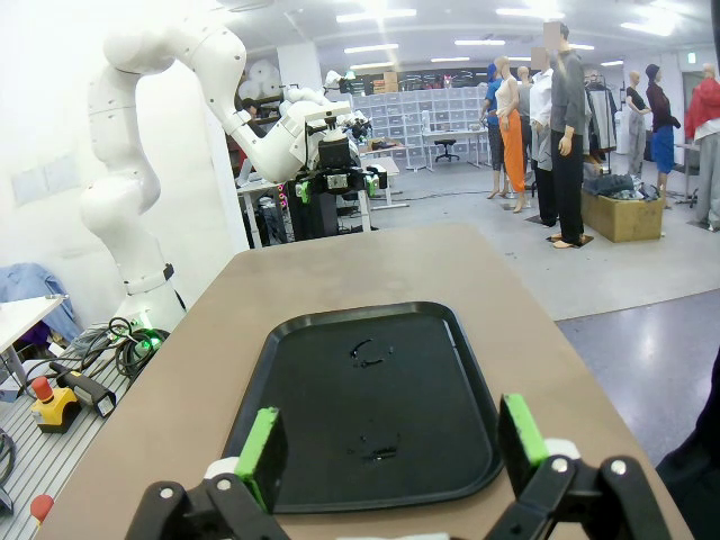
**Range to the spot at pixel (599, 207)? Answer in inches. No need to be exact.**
125

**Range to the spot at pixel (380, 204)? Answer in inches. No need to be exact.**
197

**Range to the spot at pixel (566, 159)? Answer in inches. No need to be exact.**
115

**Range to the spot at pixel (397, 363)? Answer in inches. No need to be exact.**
18

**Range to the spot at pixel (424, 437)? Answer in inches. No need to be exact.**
14

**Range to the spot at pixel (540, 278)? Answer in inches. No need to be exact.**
103

